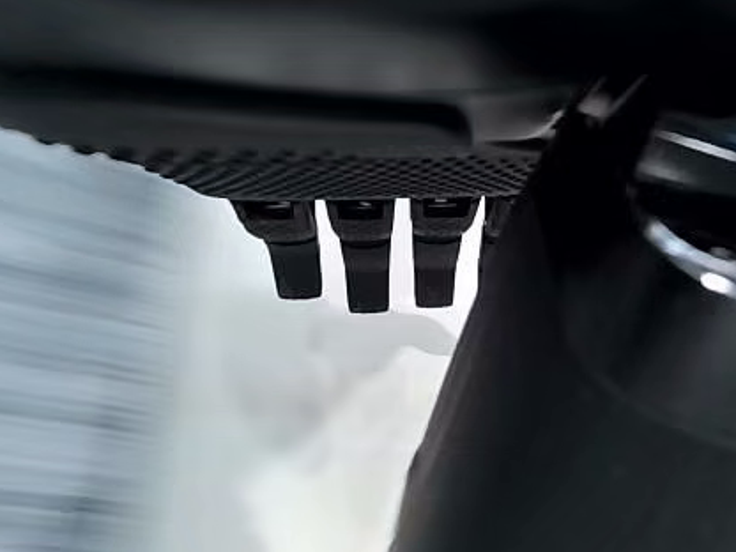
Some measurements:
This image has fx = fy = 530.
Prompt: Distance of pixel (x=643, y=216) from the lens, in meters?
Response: Somewhere near 0.050 meters.

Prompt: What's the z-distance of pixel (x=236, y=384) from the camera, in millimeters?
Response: Estimated at 221 millimeters.

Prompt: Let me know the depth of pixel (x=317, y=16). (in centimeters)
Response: Roughly 5.1 centimeters.

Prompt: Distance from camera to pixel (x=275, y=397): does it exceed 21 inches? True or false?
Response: false

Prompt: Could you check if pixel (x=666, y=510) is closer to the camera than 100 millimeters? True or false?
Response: true

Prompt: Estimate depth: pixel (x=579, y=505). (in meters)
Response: The depth is 0.062 meters.

